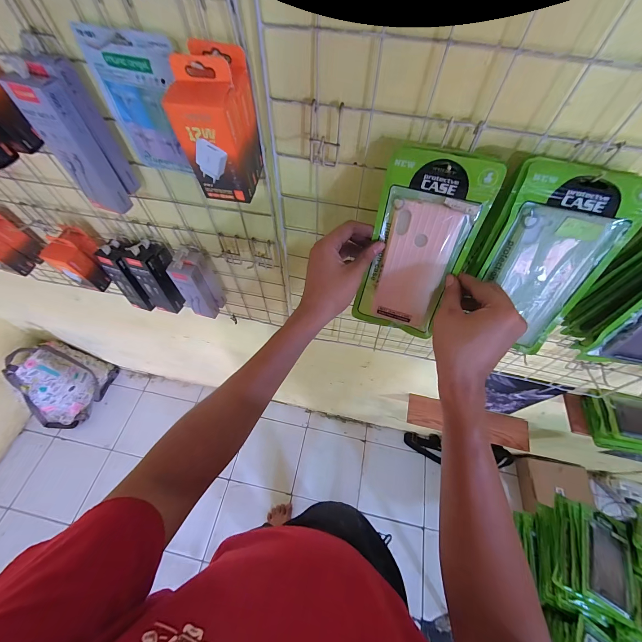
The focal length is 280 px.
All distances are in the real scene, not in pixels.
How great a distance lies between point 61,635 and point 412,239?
0.42 meters

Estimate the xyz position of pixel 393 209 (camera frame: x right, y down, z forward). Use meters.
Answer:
(0.082, -0.127, 0.323)

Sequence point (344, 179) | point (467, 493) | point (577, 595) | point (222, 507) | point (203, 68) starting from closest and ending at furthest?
point (203, 68)
point (467, 493)
point (344, 179)
point (577, 595)
point (222, 507)

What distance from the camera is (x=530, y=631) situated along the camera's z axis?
0.790 feet

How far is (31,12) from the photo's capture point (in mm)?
284

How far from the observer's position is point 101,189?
0.39m

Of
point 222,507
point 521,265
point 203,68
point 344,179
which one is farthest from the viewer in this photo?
point 222,507

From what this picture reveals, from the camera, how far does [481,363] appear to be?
11.05 inches

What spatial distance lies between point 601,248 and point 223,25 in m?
0.43

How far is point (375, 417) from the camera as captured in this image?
127.8 cm

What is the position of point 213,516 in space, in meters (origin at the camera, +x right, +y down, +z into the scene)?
(-0.465, 0.847, 1.225)

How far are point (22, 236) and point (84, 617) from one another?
2.439 ft

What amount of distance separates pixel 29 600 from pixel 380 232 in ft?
1.36

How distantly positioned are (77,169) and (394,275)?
0.42 m

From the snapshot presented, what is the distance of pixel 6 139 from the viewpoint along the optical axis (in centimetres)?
36.0

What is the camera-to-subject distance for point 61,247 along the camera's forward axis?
51.6 centimetres

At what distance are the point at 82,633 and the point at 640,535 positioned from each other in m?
1.10

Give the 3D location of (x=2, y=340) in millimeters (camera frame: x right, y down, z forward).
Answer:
(-1280, 79, 1135)

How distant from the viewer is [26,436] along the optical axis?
129.6 cm

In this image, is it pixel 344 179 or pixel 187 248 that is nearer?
pixel 344 179

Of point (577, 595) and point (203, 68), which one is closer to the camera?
point (203, 68)

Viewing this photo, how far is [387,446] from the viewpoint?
137.6 cm

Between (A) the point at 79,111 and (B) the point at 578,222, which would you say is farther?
(A) the point at 79,111
